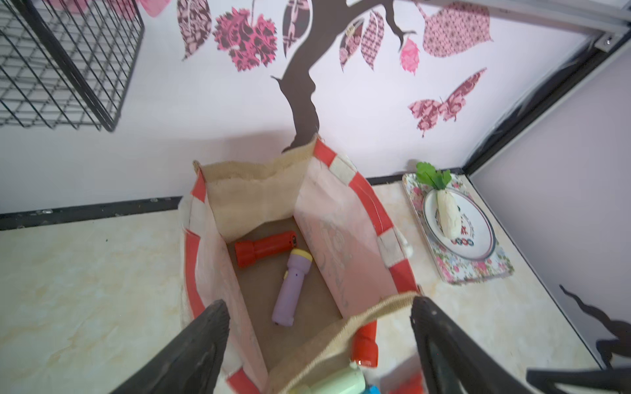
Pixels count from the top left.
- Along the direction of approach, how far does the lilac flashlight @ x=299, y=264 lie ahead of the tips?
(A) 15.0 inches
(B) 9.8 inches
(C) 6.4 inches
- B
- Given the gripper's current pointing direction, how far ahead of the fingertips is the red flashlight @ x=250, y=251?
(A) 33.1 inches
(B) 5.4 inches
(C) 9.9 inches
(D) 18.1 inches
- C
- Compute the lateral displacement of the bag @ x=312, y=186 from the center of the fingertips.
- 0.4 inches left
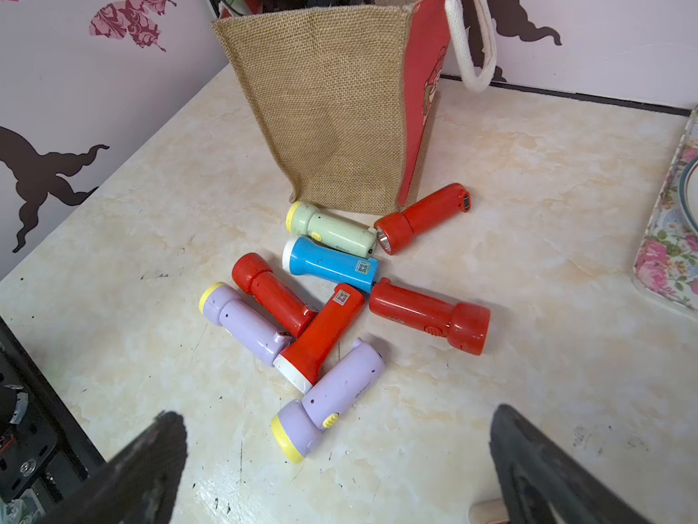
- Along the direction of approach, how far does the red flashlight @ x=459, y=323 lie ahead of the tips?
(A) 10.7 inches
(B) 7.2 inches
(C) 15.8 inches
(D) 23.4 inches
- B
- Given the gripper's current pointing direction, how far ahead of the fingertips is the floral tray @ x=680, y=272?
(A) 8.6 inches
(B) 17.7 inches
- A
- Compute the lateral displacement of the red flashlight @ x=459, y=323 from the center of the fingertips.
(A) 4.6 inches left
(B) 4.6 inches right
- B
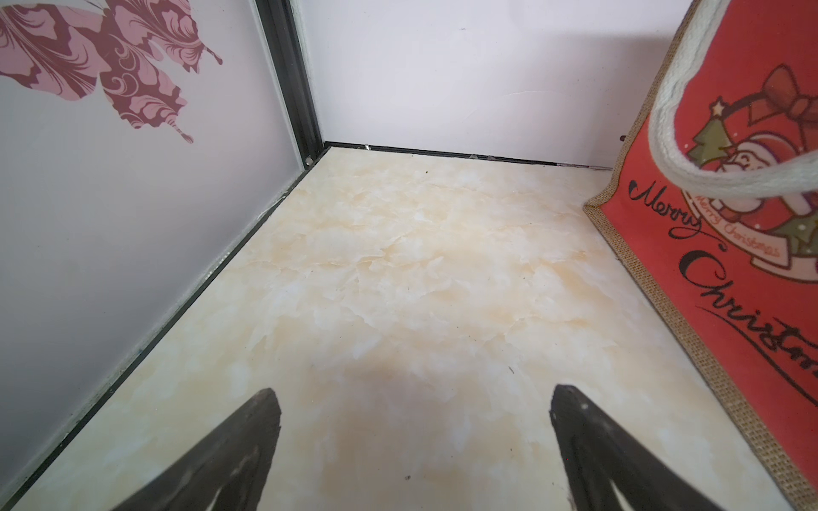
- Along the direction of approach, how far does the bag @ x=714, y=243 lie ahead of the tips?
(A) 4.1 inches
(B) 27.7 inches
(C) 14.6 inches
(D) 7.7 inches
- A
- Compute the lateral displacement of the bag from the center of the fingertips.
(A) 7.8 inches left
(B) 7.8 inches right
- B
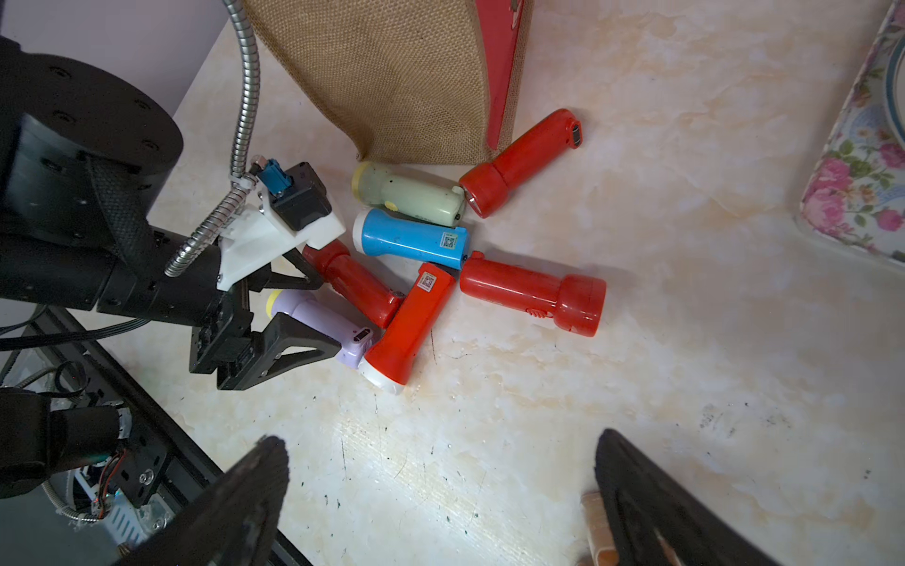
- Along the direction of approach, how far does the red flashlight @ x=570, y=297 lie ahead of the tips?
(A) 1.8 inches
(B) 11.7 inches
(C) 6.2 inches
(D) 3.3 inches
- C
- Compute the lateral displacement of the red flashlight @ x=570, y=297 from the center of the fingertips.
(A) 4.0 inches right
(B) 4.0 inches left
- A
